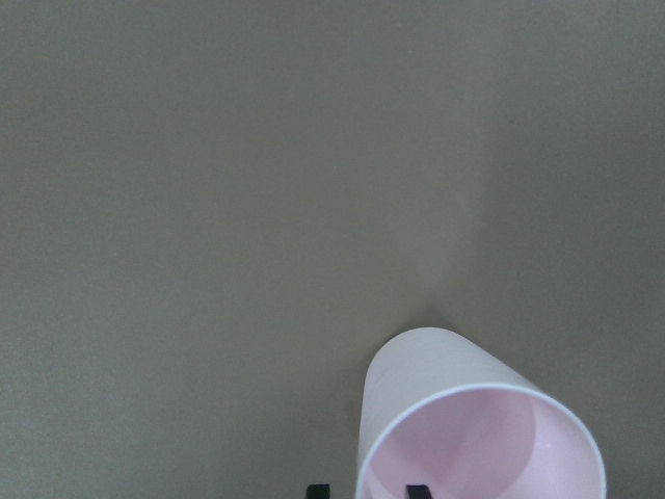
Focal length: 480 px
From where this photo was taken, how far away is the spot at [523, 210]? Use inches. 8.5 in or so.
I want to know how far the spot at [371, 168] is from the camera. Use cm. That's 21.3 cm.
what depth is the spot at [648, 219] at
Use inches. Looks like 8.6 in.
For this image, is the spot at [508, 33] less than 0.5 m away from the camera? Yes.
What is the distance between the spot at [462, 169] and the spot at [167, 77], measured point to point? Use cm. Close to 13.4 cm.
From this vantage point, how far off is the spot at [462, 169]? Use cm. The depth is 21.4 cm.
